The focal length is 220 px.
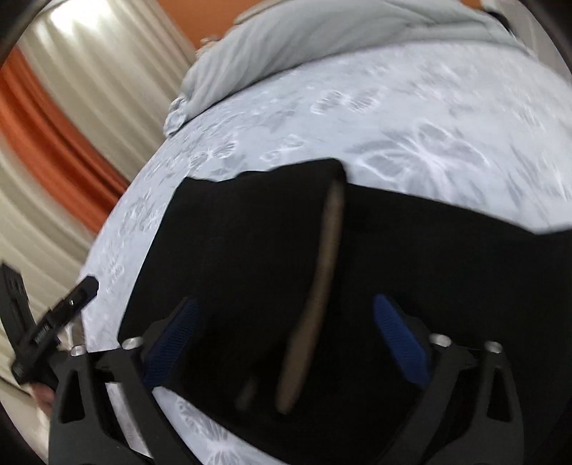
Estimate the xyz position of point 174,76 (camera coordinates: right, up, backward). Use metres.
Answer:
(-0.976, 1.394, -1.412)

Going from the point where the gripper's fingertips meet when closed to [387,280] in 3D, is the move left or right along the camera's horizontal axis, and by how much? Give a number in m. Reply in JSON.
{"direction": "right", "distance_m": 0.065}

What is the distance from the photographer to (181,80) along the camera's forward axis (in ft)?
4.849

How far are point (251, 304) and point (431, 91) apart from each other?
37.7 centimetres

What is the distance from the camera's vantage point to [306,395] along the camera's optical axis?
4.19 inches

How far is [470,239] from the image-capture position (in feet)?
0.366

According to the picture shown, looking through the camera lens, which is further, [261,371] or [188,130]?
[188,130]

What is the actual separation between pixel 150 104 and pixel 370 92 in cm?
172.8

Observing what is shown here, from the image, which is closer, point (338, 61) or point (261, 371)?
point (261, 371)

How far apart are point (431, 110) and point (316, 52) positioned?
0.582m

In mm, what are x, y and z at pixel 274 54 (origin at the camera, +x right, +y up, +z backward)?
(-35, 615, -578)

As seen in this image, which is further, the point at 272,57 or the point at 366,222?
the point at 272,57

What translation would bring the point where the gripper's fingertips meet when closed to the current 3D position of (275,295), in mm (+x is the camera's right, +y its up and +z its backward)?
(-7, -7, -19)

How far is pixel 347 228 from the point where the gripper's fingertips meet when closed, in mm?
70

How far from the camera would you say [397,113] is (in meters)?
0.229

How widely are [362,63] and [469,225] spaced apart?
525 mm

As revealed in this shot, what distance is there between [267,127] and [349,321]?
348mm

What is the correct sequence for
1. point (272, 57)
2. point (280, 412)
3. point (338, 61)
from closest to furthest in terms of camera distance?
1. point (280, 412)
2. point (338, 61)
3. point (272, 57)

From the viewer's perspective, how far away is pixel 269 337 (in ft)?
0.435

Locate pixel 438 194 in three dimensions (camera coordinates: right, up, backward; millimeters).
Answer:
(126, 31, -145)

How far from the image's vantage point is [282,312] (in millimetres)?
140

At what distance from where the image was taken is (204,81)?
27.09 inches

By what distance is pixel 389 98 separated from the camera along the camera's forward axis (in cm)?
26.0

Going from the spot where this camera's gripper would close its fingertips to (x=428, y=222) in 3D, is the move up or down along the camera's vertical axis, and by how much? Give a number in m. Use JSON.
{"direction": "up", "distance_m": 0.044}

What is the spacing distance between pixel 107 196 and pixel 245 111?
117.7cm

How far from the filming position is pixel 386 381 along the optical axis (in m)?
0.094

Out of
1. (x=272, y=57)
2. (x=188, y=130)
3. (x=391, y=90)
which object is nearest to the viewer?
(x=391, y=90)
